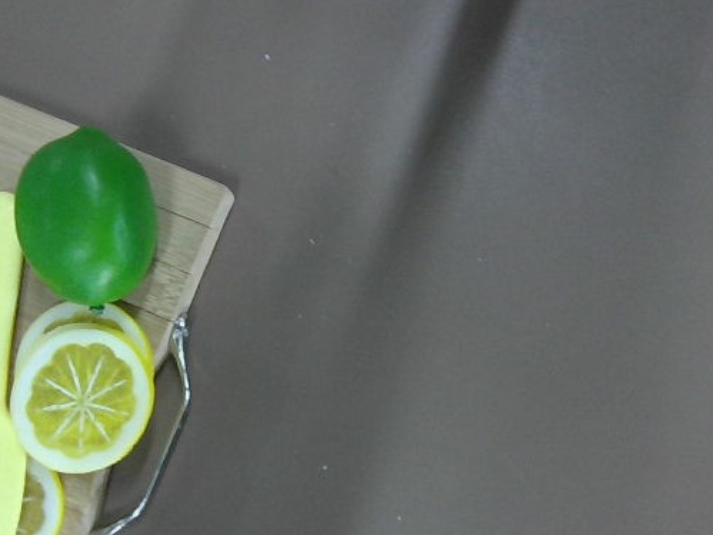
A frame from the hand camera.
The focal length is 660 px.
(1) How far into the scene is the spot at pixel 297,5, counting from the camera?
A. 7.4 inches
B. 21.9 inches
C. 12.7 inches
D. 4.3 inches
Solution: C
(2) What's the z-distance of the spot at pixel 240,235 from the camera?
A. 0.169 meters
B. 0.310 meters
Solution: B
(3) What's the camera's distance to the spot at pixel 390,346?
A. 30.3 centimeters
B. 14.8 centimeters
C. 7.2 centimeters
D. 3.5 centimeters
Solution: A
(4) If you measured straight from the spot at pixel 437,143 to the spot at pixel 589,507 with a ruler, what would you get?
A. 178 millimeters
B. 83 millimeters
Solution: A
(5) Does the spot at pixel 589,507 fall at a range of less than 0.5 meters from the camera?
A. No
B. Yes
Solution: B
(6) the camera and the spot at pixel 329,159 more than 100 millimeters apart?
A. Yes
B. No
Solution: A
